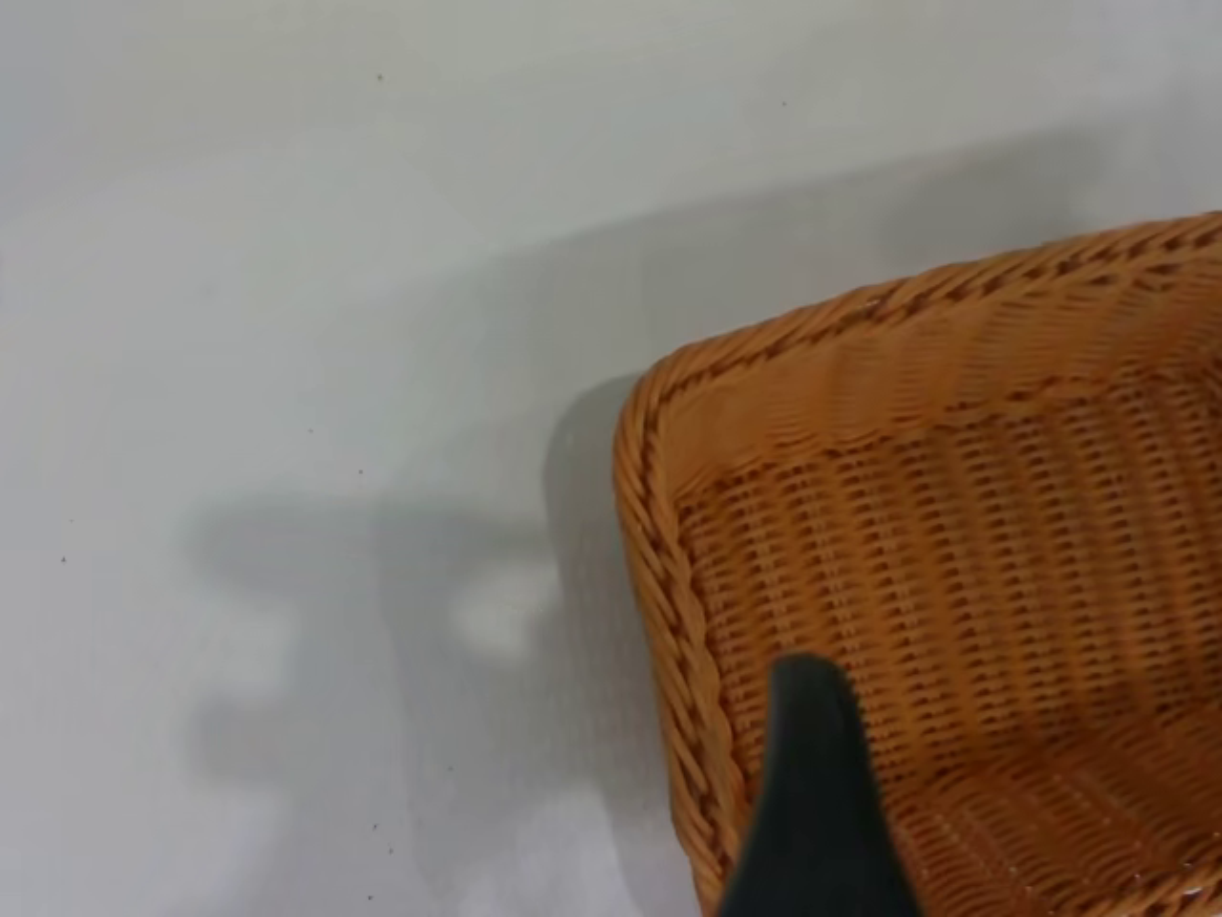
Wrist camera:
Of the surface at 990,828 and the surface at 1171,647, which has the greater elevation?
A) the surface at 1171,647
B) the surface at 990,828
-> B) the surface at 990,828
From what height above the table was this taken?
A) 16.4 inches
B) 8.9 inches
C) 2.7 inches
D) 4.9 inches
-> A) 16.4 inches
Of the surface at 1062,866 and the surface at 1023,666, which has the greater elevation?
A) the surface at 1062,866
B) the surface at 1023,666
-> A) the surface at 1062,866
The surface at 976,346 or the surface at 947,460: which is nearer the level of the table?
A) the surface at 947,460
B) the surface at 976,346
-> A) the surface at 947,460
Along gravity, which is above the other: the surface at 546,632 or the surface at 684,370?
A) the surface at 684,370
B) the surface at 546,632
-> A) the surface at 684,370
